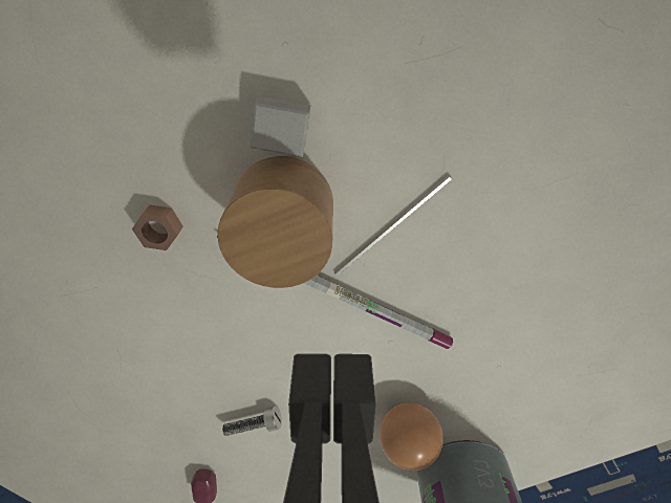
the nut at x=153, y=236 camera depth = 23 centimetres
the ball at x=411, y=436 camera depth = 27 centimetres
the cylinder at x=278, y=223 camera depth = 19 centimetres
